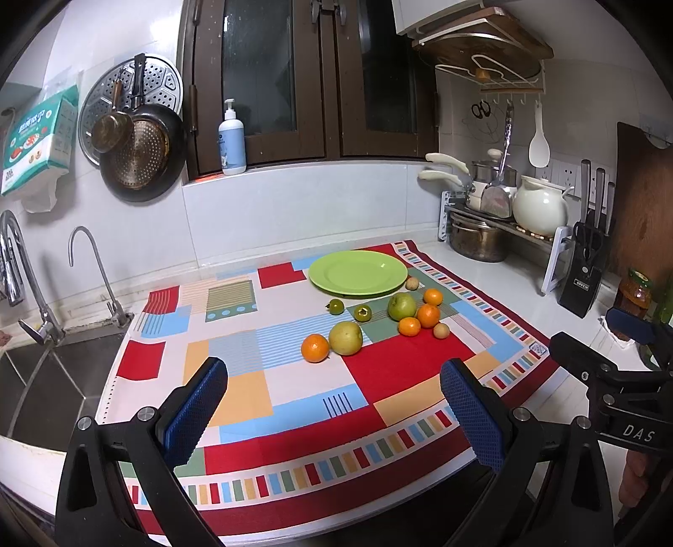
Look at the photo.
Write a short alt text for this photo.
Robot grippers face a kitchen counter with a patchwork cloth, a green plate and scattered fruit.
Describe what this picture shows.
A kitchen counter covered with a colourful patterned cloth holds a green plate and several round fruits, with a sink on the left, pots and knives on the right, and black gripper arms in the foreground.
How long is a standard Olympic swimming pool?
50 metres
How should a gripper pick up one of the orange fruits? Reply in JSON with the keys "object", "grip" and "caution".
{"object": "orange fruit", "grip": "close the jaws gently around its middle from both sides", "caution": "use light force so it is not squashed and does not roll away"}
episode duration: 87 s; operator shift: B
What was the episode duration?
87 seconds
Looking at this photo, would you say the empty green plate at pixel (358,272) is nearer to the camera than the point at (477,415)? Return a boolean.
false
